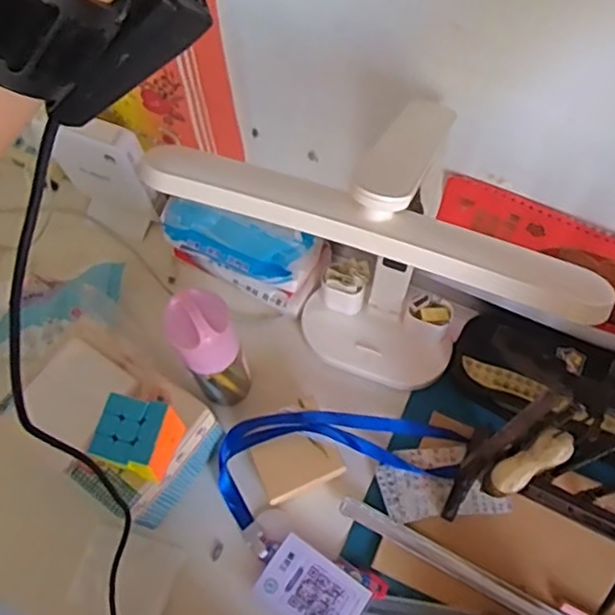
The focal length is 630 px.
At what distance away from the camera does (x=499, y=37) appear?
0.422 meters

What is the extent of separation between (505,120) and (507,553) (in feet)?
1.366

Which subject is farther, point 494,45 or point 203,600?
point 203,600

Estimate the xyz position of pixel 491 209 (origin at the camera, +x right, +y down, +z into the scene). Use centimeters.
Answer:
(16.4, -8.8, 56.2)

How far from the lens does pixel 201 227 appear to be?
0.695 m

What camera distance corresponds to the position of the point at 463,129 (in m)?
0.504

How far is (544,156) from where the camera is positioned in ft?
1.628

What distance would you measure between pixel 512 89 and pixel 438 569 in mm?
453

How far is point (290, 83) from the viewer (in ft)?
1.797

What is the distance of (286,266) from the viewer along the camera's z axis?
695 millimetres

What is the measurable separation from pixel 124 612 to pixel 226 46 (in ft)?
1.756

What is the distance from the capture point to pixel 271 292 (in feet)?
2.321

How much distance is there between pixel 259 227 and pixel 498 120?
0.294 metres

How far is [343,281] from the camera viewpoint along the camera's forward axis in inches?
25.96

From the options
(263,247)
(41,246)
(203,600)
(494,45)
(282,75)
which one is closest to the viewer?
(494,45)

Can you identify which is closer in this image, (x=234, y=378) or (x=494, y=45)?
(x=494, y=45)

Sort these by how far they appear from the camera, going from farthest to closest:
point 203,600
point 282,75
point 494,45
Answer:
point 203,600 > point 282,75 > point 494,45

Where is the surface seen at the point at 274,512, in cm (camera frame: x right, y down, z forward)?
(-3.4, 21.2, 65.2)

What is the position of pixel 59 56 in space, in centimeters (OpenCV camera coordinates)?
(-7.3, -7.4, 18.7)

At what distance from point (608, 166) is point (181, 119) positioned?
0.407 meters

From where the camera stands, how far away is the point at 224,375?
0.623 meters

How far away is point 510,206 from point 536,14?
0.185 metres

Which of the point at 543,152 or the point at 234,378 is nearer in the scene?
the point at 543,152
